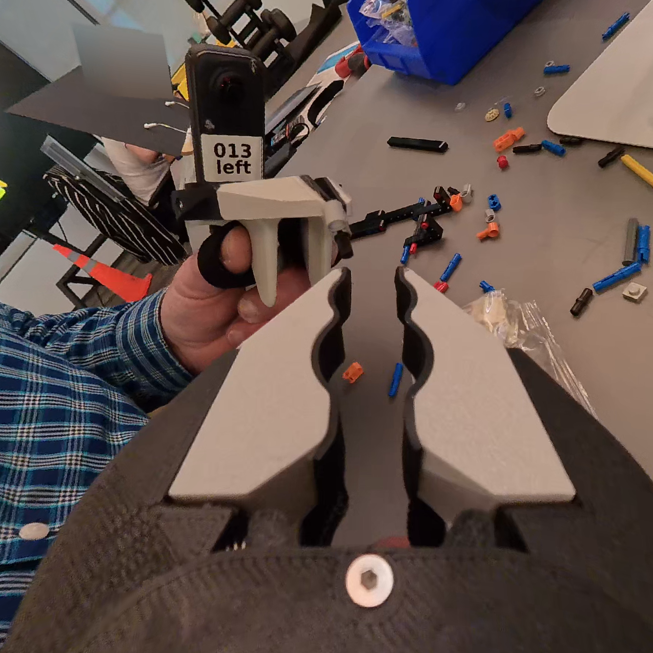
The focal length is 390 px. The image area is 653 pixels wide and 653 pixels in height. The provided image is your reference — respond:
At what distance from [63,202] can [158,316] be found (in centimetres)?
377.8

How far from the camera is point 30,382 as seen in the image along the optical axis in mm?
305

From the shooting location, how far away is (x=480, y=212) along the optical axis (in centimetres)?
29.3

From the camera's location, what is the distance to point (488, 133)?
333 millimetres

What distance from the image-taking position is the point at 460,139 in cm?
35.9

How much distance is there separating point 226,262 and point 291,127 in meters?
0.68

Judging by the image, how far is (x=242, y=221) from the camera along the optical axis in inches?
7.90

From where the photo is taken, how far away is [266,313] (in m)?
0.23

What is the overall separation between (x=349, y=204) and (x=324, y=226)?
4.2 cm

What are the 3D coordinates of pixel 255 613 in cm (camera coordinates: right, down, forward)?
(-0.8, 3.4, 4.9)

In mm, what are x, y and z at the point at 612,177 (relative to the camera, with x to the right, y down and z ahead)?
(182, -95, 226)

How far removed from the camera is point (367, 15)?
495 mm

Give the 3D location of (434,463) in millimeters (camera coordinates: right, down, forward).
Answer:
(19, 24, 68)

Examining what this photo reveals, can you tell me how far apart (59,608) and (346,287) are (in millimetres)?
91

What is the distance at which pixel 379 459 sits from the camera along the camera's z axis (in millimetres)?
249

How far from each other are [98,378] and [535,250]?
0.36 m

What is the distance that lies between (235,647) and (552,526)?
45 mm

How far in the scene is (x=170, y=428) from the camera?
79 mm
